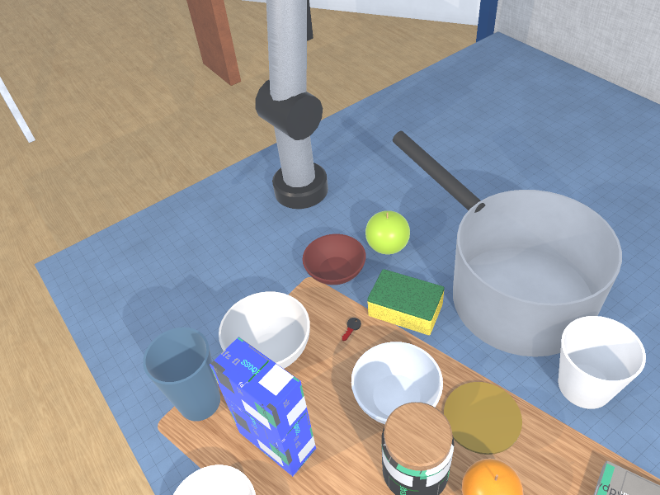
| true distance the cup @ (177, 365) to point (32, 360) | 1486 mm |
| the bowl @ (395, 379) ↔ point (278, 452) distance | 184 mm |
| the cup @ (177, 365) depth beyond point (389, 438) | 135 mm |
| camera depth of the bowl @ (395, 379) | 747 mm |
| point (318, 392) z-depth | 748 mm |
